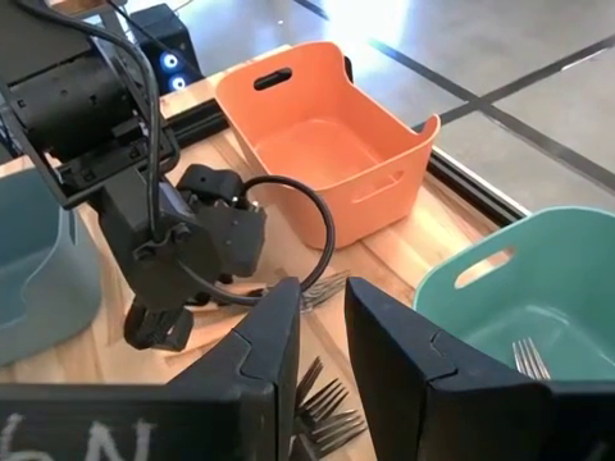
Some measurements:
Of the point at (x=393, y=190) and the point at (x=460, y=33), the one sitting further away is the point at (x=460, y=33).
Of the point at (x=402, y=412) and the point at (x=417, y=87), the one sitting further away is the point at (x=417, y=87).
Of the point at (x=335, y=119) and the point at (x=561, y=109), the one sitting further away is the point at (x=561, y=109).
The point at (x=382, y=314) sits 3.3 inches from the camera.
The direct distance between the point at (x=561, y=109) and the point at (x=335, y=119) works out to 67.7 inches.
From the point at (x=393, y=190) to the point at (x=460, y=33) it is 97.0 inches.
